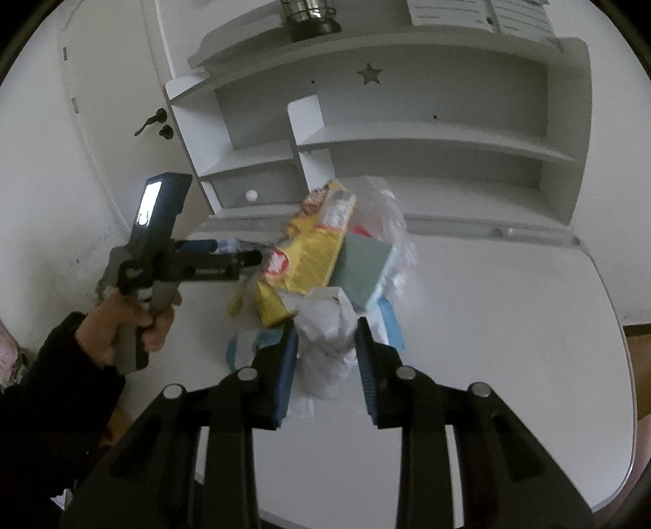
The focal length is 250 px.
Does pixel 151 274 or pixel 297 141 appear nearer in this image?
pixel 151 274

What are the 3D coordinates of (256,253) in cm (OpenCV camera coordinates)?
(-7.9, -1.6, 27.1)

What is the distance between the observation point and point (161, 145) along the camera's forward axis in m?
0.624

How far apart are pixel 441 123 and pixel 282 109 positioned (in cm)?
32.7

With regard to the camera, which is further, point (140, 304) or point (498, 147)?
point (498, 147)

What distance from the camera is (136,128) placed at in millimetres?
593

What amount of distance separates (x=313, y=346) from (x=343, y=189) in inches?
7.01

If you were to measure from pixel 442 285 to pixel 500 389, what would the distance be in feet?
0.453

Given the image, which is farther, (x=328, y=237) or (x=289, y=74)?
(x=289, y=74)

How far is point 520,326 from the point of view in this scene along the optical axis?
0.200m

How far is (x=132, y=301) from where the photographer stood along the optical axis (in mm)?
166

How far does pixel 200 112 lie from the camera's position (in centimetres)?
42.5

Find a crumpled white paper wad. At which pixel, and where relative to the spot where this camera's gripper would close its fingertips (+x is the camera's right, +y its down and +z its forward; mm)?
(326, 326), offset (-2, -9, -13)

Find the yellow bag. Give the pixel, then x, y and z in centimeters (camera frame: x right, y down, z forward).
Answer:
(305, 252), at (-1.9, -1.3, 21.9)

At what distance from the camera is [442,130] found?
32.8 cm

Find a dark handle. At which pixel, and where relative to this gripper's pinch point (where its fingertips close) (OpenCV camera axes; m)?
(151,122), offset (-0.544, -0.482, 0.398)

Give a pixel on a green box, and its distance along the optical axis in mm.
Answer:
(362, 265), 203 mm

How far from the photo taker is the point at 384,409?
66 millimetres

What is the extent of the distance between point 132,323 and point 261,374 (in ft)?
0.575

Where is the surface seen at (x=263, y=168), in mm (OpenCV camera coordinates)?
(-117, -182, 425)

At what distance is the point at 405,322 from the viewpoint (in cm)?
24.3
